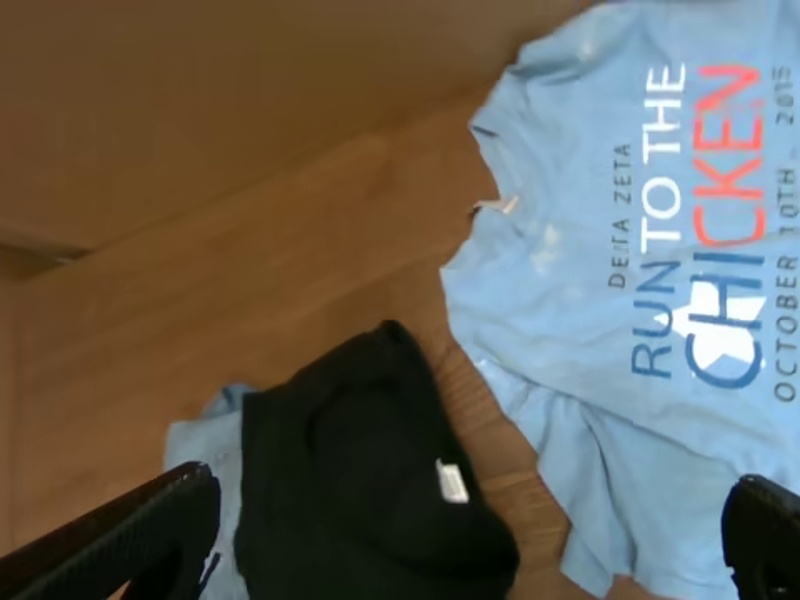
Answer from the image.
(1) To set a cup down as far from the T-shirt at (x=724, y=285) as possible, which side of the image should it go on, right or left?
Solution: left
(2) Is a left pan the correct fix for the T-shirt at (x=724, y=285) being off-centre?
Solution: no
